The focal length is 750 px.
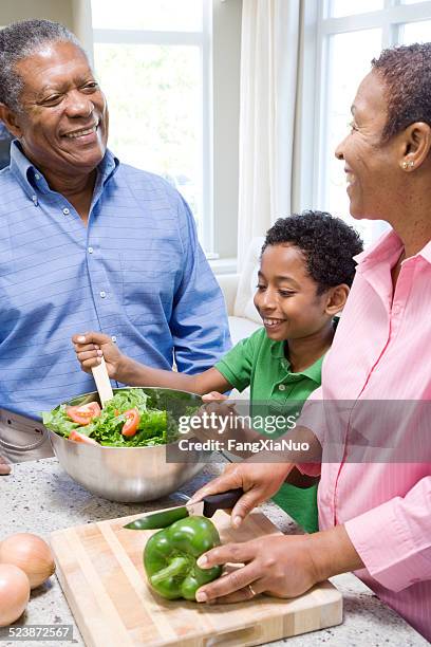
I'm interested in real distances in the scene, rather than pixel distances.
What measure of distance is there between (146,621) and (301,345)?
2.40 ft

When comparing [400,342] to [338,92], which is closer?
[400,342]

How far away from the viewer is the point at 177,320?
1.75m

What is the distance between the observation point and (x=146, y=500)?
1.24 meters

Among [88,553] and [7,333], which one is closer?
[88,553]

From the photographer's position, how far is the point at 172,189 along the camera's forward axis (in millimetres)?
1778

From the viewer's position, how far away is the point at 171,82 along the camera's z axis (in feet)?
17.1

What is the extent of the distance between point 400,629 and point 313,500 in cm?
42

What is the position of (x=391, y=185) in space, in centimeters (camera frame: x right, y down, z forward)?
(23, -18, 99)

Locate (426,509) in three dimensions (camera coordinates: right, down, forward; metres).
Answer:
(0.26, 0.23, 0.94)

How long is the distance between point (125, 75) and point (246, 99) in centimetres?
87

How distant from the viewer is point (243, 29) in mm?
4816

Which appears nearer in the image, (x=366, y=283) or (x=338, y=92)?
(x=366, y=283)

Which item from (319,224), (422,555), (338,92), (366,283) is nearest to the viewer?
(422,555)

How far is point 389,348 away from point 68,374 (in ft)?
2.64

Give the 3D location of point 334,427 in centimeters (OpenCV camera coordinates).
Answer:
(19, 16, 116)

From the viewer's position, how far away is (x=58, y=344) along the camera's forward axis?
1.60 meters

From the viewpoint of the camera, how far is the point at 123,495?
3.97 ft

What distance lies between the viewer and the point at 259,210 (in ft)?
16.2

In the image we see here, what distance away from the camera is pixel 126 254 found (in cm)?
166

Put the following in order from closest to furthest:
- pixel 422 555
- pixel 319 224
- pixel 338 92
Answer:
pixel 422 555 < pixel 319 224 < pixel 338 92

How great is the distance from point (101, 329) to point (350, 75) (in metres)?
3.53

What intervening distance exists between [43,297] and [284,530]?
2.37 feet
